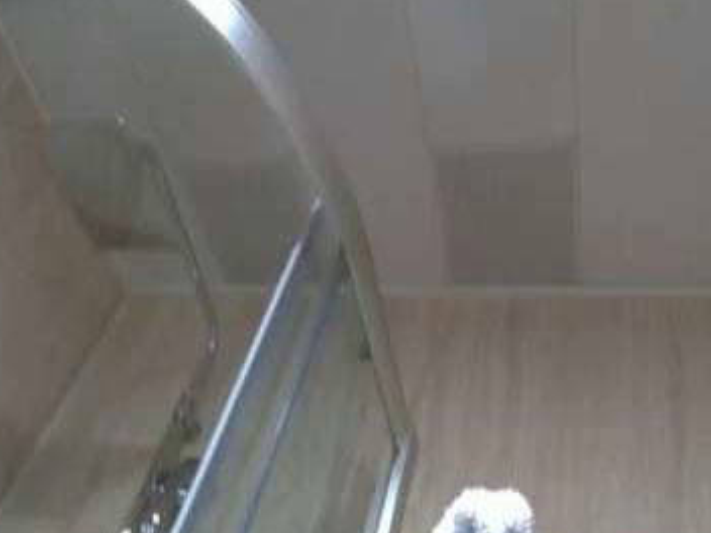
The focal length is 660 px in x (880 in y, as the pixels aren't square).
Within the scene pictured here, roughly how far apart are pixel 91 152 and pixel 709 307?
121.4 cm

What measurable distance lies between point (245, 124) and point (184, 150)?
172 mm

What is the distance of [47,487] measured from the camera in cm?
146.3

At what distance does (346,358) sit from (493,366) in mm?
421

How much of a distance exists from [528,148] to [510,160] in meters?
0.04

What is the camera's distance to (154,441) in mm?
1463

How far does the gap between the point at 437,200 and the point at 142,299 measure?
2.682ft

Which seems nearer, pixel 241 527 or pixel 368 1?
pixel 241 527

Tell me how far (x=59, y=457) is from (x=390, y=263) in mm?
781

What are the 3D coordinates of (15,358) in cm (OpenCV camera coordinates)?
(-71.1, 15.2, 151.0)

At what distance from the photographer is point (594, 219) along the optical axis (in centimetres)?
130.2

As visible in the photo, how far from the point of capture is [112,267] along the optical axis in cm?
173.3

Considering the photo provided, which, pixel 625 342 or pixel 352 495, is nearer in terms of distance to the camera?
pixel 352 495

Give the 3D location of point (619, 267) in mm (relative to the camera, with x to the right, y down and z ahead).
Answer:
(559, -1, 1334)

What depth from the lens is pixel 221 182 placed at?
1531 mm

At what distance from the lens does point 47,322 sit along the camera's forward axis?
5.207ft

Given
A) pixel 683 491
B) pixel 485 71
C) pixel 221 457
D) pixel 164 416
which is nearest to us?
pixel 221 457

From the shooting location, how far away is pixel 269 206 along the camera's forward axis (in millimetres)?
1523

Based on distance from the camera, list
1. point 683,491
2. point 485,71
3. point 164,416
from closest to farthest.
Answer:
point 683,491 < point 485,71 < point 164,416

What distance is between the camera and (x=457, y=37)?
4.008 feet

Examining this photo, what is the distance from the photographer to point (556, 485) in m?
1.13

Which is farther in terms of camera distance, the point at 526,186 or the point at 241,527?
the point at 526,186

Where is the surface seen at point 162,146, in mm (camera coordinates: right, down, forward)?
(-404, -189, 1513)
